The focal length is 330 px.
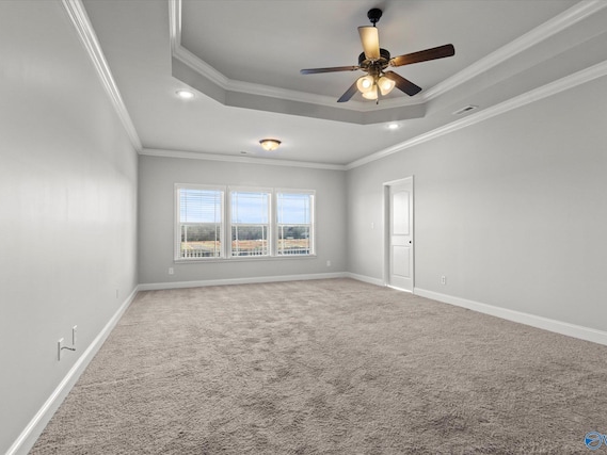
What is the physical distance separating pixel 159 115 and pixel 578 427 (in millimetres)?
5168

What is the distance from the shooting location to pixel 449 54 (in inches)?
106

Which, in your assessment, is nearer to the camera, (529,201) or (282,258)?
(529,201)

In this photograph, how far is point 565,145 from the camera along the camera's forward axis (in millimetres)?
3513

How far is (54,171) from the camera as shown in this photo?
206 centimetres

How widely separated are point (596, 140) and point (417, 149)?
2.69m

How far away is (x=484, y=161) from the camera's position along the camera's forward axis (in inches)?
176

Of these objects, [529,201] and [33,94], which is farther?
[529,201]

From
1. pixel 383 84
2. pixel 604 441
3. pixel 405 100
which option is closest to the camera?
pixel 604 441

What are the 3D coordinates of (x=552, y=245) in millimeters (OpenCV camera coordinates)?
(2743, 200, 3633)

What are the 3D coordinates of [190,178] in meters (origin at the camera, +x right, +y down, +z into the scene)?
(-2.26, -0.98, 6.71)

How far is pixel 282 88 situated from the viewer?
4.38 metres

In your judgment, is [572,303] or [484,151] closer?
[572,303]

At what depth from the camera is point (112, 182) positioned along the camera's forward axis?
3891 mm

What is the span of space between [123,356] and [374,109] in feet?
14.1

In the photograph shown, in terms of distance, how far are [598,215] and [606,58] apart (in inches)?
57.7

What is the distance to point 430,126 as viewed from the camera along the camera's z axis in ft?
16.4

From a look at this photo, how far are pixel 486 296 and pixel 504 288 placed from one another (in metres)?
0.29

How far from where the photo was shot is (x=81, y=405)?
7.01 feet

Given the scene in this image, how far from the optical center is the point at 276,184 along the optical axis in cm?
737

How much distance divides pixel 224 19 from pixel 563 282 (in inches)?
168

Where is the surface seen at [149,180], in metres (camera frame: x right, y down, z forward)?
(-2.93, -0.90, 6.42)

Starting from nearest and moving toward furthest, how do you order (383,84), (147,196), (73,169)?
1. (73,169)
2. (383,84)
3. (147,196)
